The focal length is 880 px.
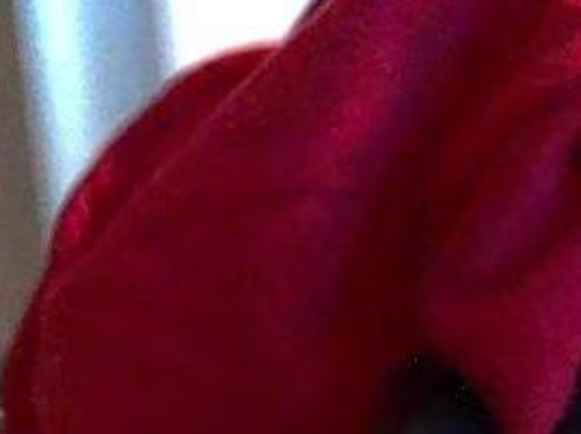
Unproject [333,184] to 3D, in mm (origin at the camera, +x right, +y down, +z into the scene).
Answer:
(4, -3, 86)

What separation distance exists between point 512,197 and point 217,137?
0.040 meters

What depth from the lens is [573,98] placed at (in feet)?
0.232

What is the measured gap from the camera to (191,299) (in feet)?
0.323

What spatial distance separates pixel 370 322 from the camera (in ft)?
0.287

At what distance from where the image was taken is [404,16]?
3.32 inches

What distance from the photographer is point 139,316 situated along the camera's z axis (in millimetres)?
103

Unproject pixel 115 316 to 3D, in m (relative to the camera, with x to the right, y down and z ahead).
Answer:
(-0.020, 0.012, 0.105)

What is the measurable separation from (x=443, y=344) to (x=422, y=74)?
0.026m

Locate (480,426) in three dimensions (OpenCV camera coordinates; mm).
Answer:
(15, 16, 67)

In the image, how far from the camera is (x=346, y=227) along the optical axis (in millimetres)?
86

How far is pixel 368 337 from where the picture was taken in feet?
0.288

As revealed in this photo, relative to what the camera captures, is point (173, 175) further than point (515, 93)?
Yes

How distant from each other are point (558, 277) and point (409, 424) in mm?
17

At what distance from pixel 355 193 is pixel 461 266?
17 millimetres

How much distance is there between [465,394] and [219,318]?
34 millimetres

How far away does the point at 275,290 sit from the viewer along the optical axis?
91mm

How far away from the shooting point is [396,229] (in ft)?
0.280

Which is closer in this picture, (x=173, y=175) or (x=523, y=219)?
(x=523, y=219)
